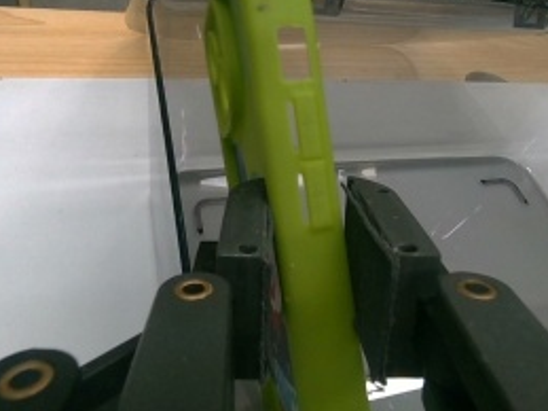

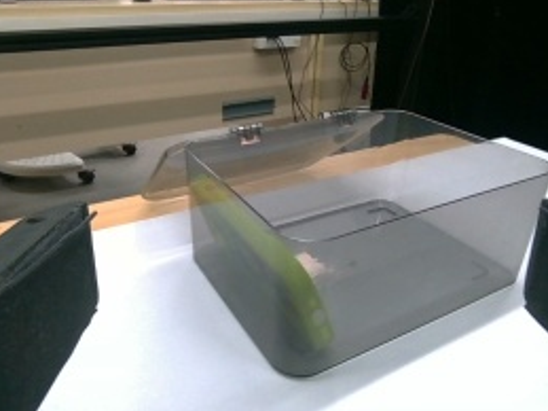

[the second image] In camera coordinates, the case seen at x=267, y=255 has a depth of 0.254 metres.
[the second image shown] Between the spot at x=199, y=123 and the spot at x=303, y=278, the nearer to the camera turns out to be the spot at x=303, y=278.
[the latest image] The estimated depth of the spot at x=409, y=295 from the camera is 0.298 metres.
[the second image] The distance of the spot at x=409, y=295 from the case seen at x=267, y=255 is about 0.104 metres.
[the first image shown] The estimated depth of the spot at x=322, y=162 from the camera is 0.094 metres.
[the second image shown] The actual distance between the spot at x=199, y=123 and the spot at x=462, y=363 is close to 1.425 metres.
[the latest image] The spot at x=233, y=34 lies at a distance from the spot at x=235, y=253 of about 1.015 metres.
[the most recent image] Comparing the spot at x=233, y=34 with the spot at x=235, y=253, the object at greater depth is the spot at x=233, y=34.
